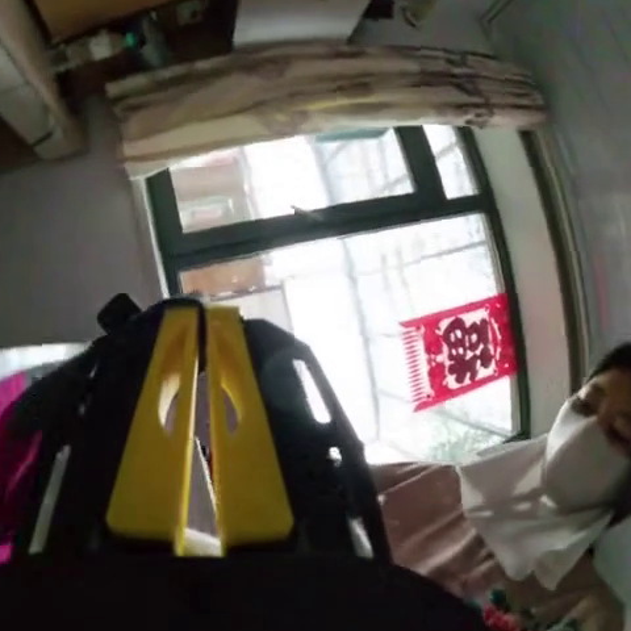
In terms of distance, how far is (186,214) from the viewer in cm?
152.8

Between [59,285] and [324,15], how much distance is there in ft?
4.658

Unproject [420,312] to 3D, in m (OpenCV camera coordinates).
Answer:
(0.556, -0.015, 1.939)

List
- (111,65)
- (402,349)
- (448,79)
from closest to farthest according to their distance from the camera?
(111,65) → (448,79) → (402,349)

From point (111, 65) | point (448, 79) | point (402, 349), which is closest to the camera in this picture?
point (111, 65)

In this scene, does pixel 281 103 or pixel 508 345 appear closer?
pixel 281 103

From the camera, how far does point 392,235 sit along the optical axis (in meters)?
1.874

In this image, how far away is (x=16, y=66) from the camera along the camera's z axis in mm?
535

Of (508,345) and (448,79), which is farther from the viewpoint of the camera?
(508,345)

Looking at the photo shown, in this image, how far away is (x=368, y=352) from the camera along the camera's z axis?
1.877 m

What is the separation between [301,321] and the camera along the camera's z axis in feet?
5.835

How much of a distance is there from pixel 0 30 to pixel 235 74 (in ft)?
2.567

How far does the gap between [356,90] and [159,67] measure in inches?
28.36

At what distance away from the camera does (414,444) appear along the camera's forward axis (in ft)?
6.478

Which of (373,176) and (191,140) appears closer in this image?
(191,140)

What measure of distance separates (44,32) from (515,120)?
1.916m

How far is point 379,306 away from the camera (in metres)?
1.878

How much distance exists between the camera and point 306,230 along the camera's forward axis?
1661 mm

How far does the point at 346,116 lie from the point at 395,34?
776 mm

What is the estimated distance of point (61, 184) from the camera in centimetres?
104.7

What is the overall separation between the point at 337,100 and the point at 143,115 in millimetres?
680

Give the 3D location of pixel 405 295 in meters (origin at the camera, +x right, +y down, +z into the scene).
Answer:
(0.472, -0.102, 1.913)

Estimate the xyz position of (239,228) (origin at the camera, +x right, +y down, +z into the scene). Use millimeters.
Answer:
(-326, -390, 1573)
